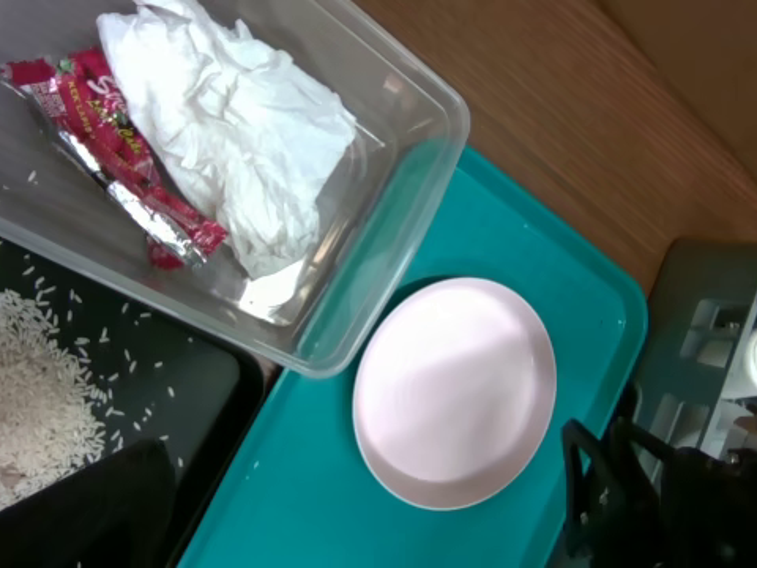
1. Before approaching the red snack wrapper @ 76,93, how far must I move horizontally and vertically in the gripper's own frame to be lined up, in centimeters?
18.4 cm to the left and 4.5 cm up.
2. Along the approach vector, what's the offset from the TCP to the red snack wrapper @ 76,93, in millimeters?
218 mm.
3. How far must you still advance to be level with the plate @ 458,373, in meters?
0.280 m.
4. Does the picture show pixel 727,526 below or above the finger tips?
Below.
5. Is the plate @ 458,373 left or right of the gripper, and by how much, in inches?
1.2 in to the right.
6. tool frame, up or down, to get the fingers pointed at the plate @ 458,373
Down.
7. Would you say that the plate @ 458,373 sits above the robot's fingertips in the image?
Yes.
